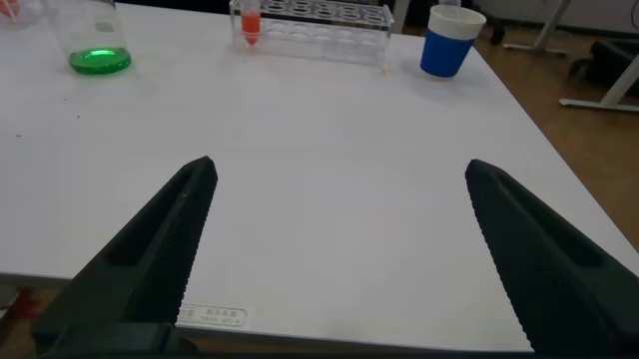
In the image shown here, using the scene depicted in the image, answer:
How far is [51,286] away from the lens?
0.752 feet

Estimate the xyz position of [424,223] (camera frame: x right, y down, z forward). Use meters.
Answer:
(0.097, 0.037, 0.291)

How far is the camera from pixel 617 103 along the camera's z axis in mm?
2060

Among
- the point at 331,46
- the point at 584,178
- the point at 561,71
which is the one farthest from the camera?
the point at 561,71

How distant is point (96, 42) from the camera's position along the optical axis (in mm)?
398

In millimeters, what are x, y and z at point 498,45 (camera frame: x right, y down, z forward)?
(1519, -1154, 2689)

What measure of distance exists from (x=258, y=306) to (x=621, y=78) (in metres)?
2.552

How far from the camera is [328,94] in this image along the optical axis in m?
0.440

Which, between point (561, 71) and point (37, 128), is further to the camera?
point (561, 71)

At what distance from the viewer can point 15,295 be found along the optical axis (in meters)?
0.853

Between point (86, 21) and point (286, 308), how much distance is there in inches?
16.06

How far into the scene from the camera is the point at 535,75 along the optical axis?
2.322 meters

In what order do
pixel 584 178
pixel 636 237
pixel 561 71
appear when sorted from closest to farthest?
pixel 636 237 < pixel 584 178 < pixel 561 71

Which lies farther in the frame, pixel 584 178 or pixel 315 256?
pixel 584 178

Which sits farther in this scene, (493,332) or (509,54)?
(509,54)

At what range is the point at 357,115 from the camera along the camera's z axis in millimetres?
410

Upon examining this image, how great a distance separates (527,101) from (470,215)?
2154mm

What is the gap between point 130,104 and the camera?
38.1 centimetres

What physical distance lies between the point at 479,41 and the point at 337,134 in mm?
2921

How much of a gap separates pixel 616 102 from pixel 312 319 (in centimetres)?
258.1

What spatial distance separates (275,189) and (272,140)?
77 millimetres

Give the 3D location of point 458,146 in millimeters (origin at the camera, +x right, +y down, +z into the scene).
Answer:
(168, -44, 383)

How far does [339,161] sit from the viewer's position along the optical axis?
0.343 m
